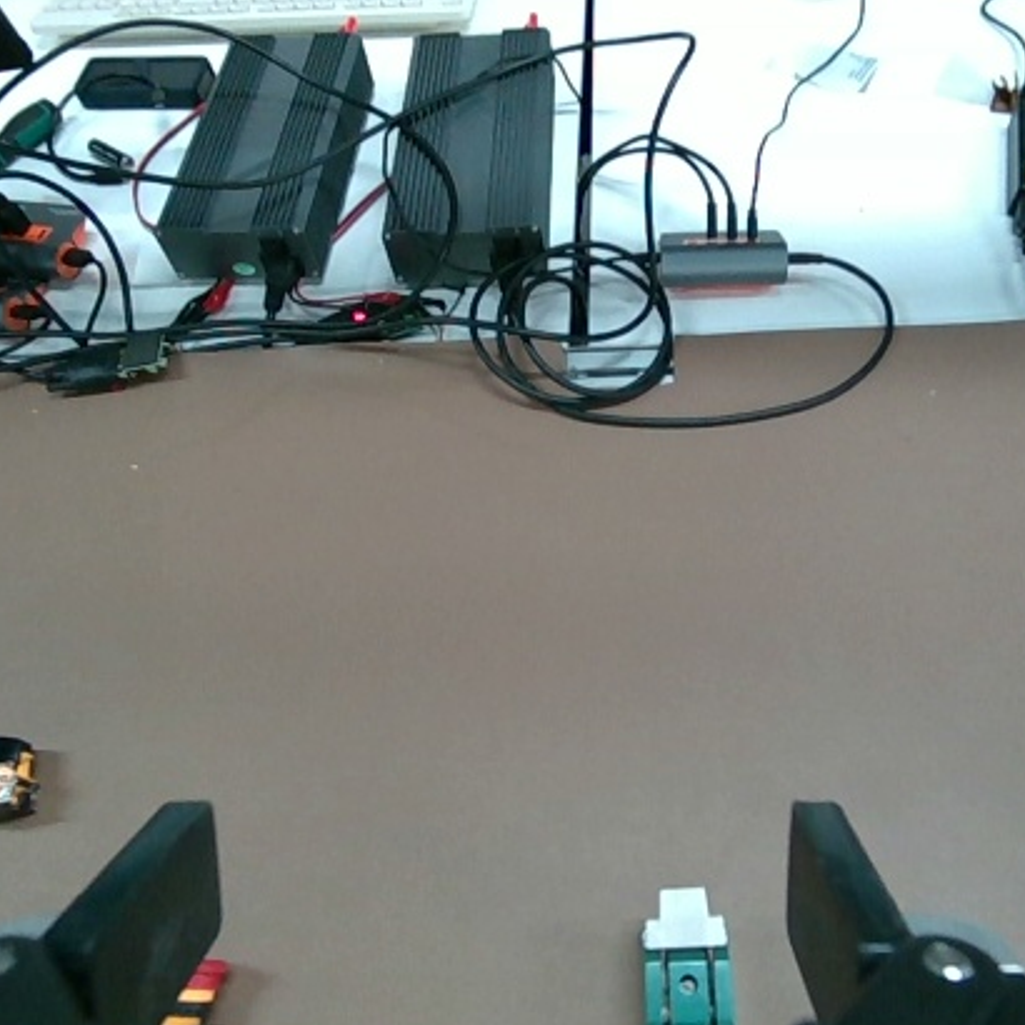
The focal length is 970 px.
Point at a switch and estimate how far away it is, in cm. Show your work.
Pixel: (688, 993)
Edges: (644, 991), (734, 989)
Apparent span = sqrt((734 - 644)^2 + (991 - 989)^2) = 90 px
Real span: about 4.2 cm
Depth = focal length * real span / apparent span = 970 * 4.2 / 90 = 45.3 cm
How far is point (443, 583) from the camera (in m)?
0.621
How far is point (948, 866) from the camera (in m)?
0.514
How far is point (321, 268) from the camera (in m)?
0.756
